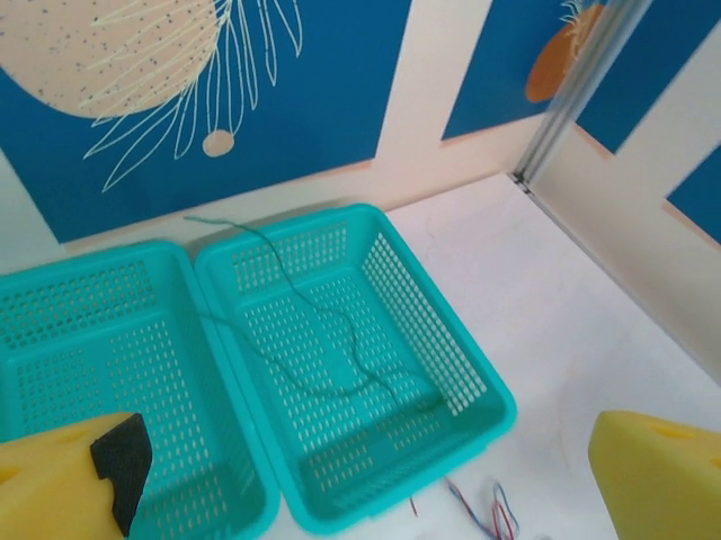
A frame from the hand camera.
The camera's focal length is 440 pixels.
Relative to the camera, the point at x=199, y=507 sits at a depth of 46cm.
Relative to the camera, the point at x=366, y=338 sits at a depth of 62cm.
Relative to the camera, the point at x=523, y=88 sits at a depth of 71cm.
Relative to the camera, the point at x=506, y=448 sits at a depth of 56cm.
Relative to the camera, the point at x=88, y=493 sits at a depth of 8cm.
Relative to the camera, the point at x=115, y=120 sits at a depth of 41cm.
